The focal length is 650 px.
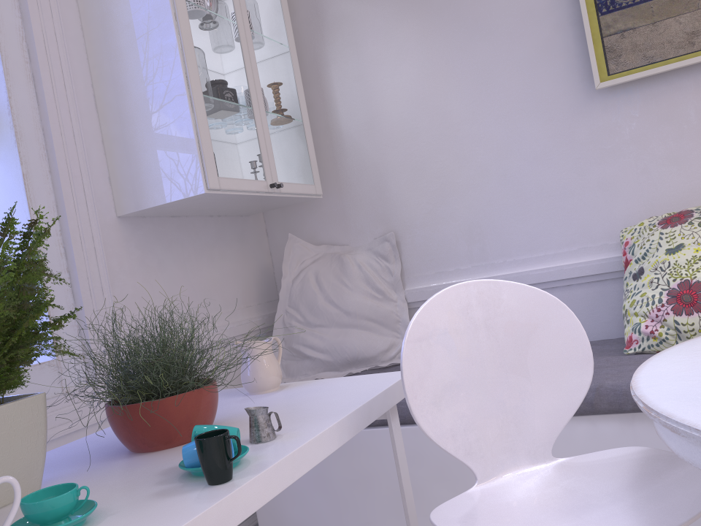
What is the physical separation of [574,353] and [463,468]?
762 millimetres

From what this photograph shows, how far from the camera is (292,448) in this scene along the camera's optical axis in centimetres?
115

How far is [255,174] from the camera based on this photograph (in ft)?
7.70

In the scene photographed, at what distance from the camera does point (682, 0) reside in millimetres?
2251

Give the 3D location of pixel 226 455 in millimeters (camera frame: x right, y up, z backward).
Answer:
(-195, -303, -1017)

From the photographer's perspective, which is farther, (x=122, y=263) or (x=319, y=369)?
(x=319, y=369)

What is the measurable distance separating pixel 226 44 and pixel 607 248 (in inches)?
62.9

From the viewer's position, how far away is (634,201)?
2.42 m

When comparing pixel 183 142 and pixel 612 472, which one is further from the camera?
pixel 183 142

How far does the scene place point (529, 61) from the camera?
8.33ft

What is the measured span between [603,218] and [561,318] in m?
1.22

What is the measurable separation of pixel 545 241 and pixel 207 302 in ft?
4.49

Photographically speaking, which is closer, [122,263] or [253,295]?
[122,263]

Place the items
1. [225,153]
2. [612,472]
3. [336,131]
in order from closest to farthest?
[612,472]
[225,153]
[336,131]

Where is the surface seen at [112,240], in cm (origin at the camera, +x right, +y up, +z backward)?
(-81, 8, -220)

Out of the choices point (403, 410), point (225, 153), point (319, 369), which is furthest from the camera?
point (319, 369)

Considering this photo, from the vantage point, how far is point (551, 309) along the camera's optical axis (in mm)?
1391

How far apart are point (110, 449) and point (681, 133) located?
84.1 inches

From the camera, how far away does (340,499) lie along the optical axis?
7.14 feet

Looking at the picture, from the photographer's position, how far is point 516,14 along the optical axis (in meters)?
2.55

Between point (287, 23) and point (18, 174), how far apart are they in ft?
4.35

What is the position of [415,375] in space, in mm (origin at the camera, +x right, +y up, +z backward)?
(127, -220, -1261)

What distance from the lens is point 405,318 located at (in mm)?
2753
